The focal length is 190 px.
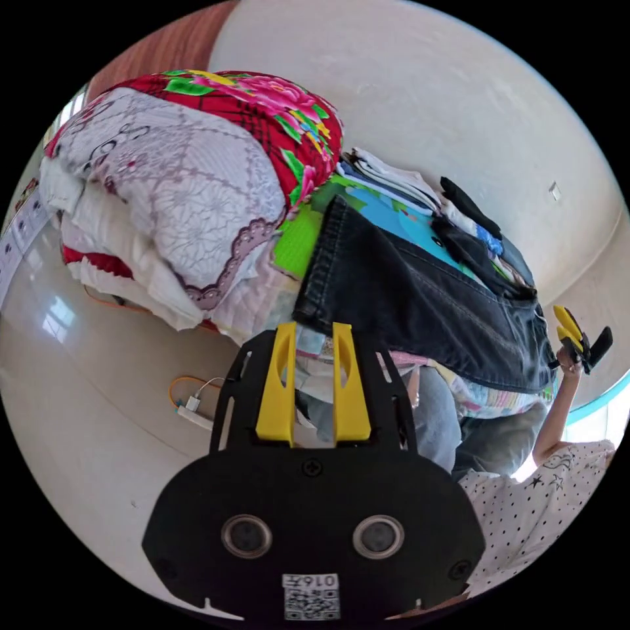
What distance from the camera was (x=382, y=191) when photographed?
56.1cm

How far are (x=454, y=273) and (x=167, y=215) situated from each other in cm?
56.7

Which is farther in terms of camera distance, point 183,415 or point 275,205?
point 183,415

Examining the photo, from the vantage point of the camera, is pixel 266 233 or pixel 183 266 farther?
pixel 266 233

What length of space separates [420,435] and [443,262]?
421 millimetres

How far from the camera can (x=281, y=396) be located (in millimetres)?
74

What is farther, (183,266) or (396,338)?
(396,338)

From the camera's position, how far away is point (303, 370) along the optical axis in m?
0.255

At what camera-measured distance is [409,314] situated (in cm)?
25.1

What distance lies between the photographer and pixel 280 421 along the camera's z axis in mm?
64

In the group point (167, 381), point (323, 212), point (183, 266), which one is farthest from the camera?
point (167, 381)

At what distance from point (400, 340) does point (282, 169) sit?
28.7cm

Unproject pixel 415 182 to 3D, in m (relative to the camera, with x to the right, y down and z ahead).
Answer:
(0.368, -0.522, 0.526)

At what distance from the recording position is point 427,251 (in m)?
0.425

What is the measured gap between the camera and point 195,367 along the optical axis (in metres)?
0.690

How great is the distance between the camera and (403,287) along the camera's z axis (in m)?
0.261

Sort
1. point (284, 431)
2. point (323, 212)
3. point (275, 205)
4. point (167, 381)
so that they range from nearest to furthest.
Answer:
point (284, 431) → point (275, 205) → point (323, 212) → point (167, 381)

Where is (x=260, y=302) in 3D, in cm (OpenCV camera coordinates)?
(-7.6, -2.5, 23.9)

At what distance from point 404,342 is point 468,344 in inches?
6.89

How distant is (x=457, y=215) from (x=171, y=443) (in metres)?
1.525

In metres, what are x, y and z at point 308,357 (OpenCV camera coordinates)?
(-0.013, 0.051, 0.253)

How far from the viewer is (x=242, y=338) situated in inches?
10.00

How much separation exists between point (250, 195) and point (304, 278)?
0.123 m
